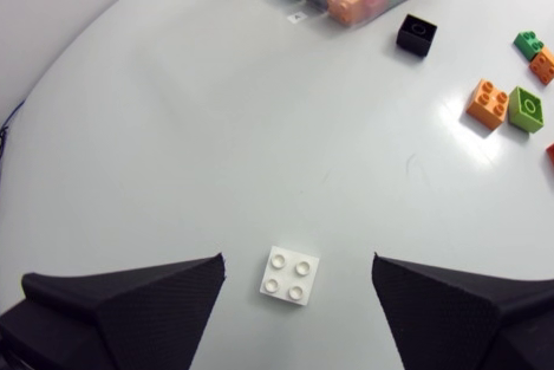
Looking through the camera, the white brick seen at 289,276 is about 165 millimetres away.
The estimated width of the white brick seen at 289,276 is 32 millimetres.
